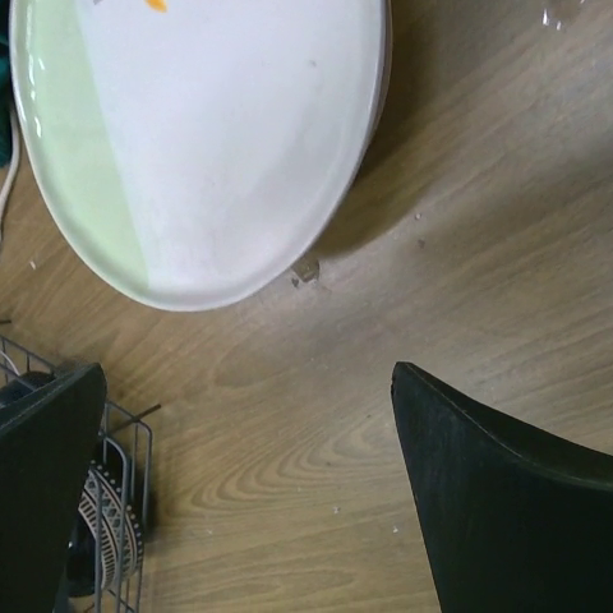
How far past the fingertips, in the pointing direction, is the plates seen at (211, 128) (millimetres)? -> 114
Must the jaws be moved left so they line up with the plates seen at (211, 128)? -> yes
